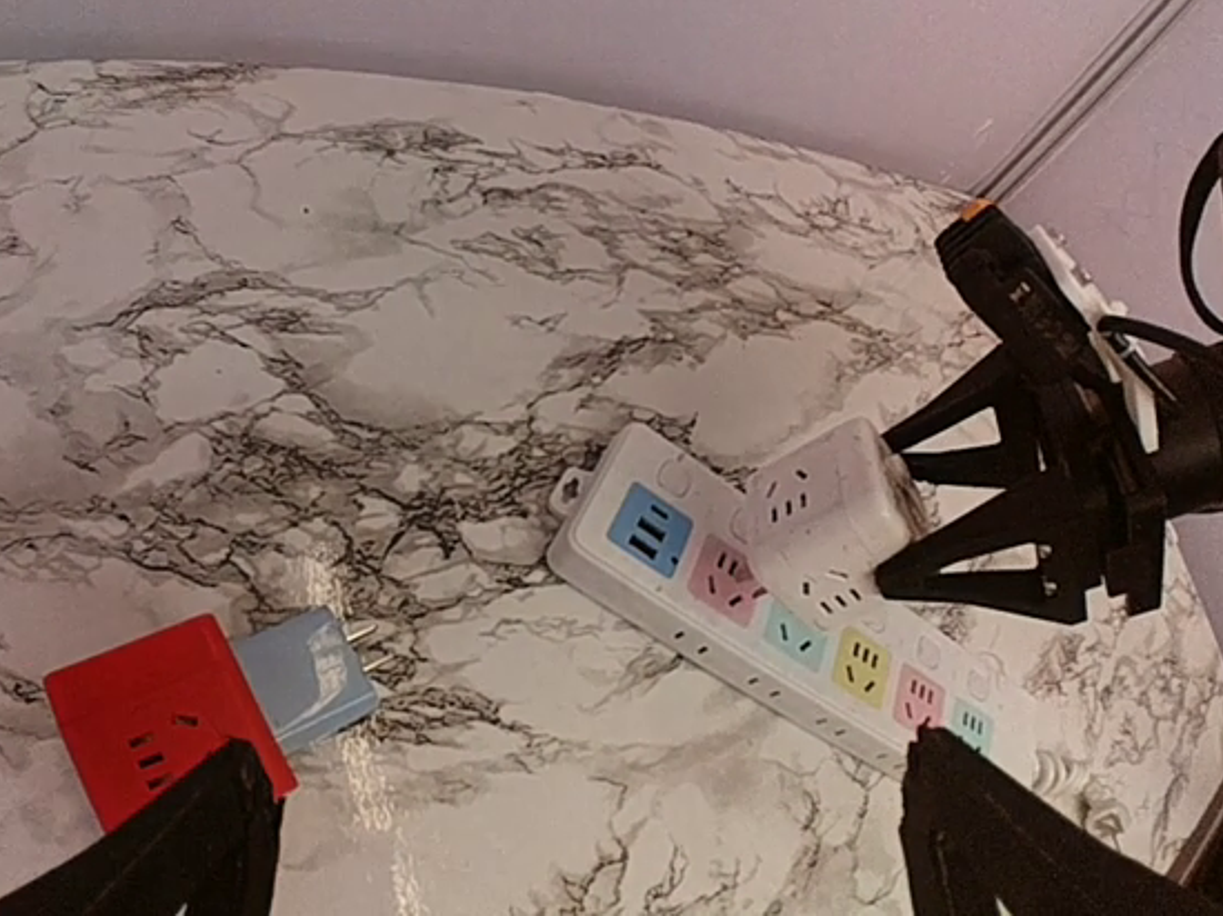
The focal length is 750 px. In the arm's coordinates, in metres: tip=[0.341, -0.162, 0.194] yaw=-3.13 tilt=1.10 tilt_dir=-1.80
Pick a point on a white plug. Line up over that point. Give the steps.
White plug: at (837, 505)
Spot straight below the gripper: (370, 826)
Offset right in the picture ≈ 0.136 m
Offset up in the picture ≈ 0.106 m
Picture right, in the arm's axes = (cos(yaw), sin(yaw)) = (cos(-3.13), sin(-3.13)) = (-1.000, -0.012)
Picture up, in the arm's axes = (-sin(yaw), cos(yaw)) = (0.012, -1.000)
Move = offset right × picture right + offset up × picture up = 0.136 × (-1.000, -0.012) + 0.106 × (0.012, -1.000) = (-0.135, -0.108) m
Target = tip + move = (0.341, -0.162) + (-0.135, -0.108) = (0.206, -0.270) m
Distance to move = √((-0.135)² + (-0.108)²) = 0.173 m
Lined up to begin with (within 0.02 m)? 0.173 ≥ 0.02, so no
